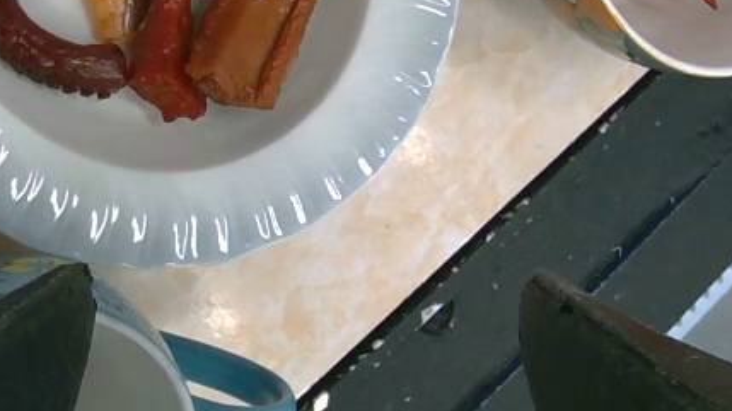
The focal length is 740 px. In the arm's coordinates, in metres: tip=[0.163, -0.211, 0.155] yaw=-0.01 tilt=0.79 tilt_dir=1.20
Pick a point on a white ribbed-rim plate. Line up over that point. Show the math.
White ribbed-rim plate: pixel (113, 186)
Spot straight below the gripper: (191, 210)
Offset right in the picture ≈ -0.025 m
Offset up in the picture ≈ 0.009 m
Picture right, in the arm's axes = (cos(yaw), sin(yaw)) = (cos(-0.01), sin(-0.01)) = (1.000, -0.010)
Picture up, in the arm's axes = (-sin(yaw), cos(yaw)) = (0.010, 1.000)
Move = offset right · picture right + offset up · picture up = -0.025 · (1.000, -0.010) + 0.009 · (0.010, 1.000) = (-0.025, 0.009) m
New position = tip + move = (0.163, -0.211) + (-0.025, 0.009) = (0.138, -0.202) m
Length of the move = √((-0.025)² + 0.009²) = 0.027 m
Lined up already (within 0.02 m)? 0.027 ≥ 0.02, so no
